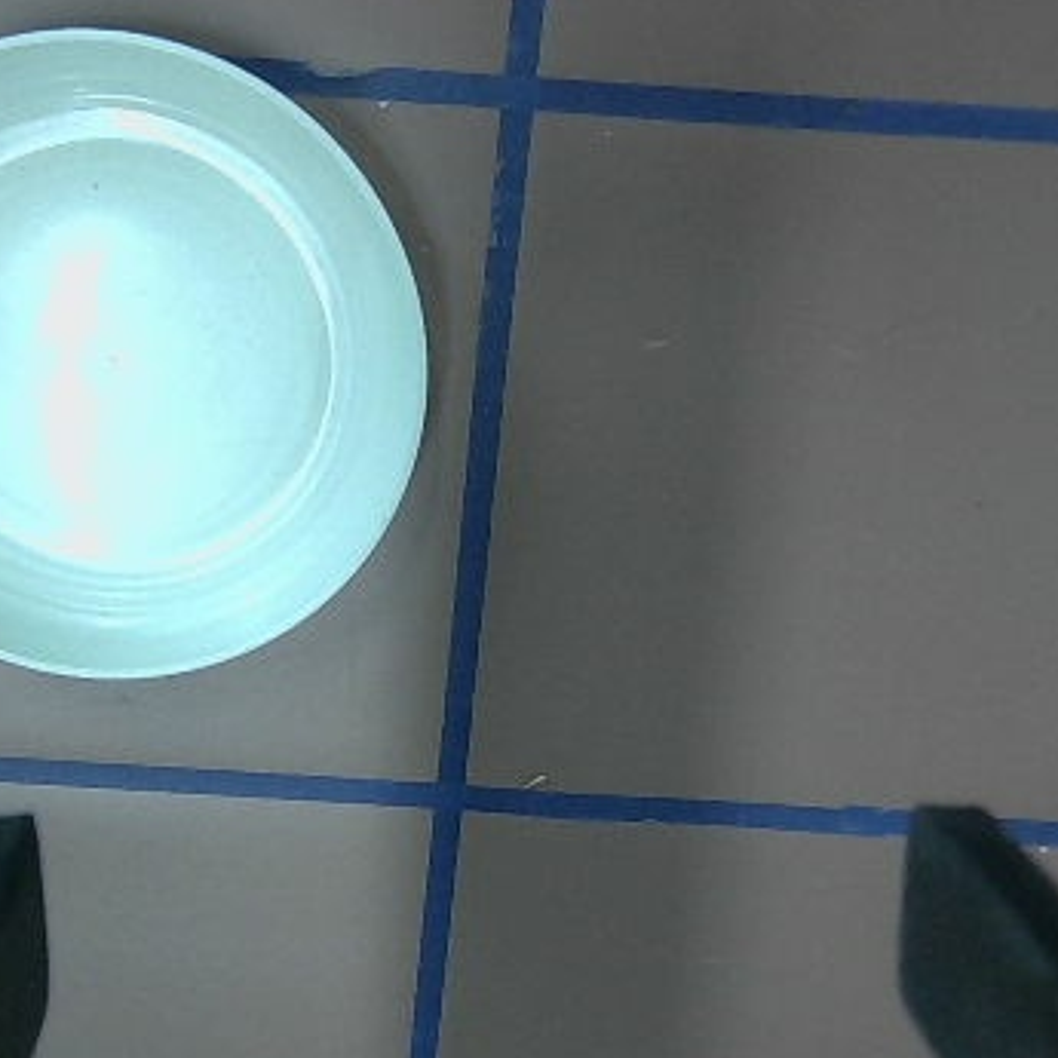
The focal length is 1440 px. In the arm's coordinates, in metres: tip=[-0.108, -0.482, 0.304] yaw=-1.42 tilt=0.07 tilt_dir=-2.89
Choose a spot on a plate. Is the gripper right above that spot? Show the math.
Plate: at (102, 329)
Where the gripper would land: (419, 368)
Offset right in the image ~ -0.096 m
Offset up in the image ~ 0.012 m
Image right, in the arm's axes = (cos(yaw), sin(yaw)) = (cos(-1.42), sin(-1.42)) = (0.150, -0.989)
Image up, in the arm's axes = (-sin(yaw), cos(yaw)) = (0.989, 0.150)
Move = offset right * image right + offset up * image up = -0.096 * (0.150, -0.989) + 0.012 * (0.989, 0.150) = (-0.003, 0.097) m
Goal = tip + move = (-0.108, -0.482) + (-0.003, 0.097) = (-0.111, -0.385) m
Length of the move = sqrt((-0.003)**2 + 0.097**2) = 0.097 m
Lined up (within 0.02 m)? 0.097 >= 0.02, so no
